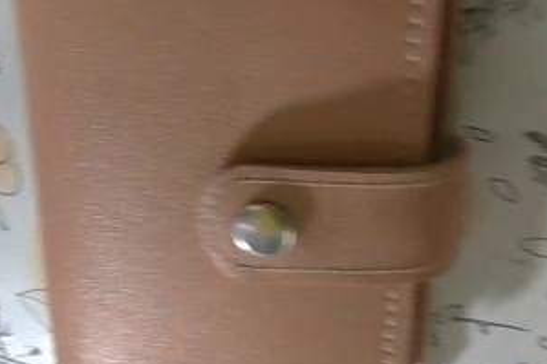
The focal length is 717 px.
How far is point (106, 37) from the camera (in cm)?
11.4
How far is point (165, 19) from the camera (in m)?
0.11
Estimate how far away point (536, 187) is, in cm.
13.6
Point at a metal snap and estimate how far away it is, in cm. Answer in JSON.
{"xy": [262, 233], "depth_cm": 11.6}
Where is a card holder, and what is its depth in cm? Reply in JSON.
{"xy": [225, 70], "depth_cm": 11.3}
